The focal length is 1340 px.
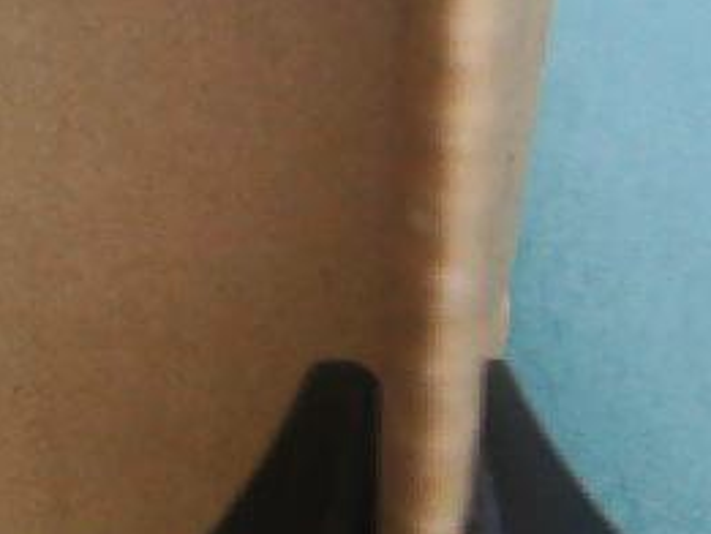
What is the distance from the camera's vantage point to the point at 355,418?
0.107 meters

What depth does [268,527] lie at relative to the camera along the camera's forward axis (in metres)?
0.092

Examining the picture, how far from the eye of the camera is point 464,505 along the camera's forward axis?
9.5 centimetres

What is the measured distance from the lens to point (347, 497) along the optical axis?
0.316 feet
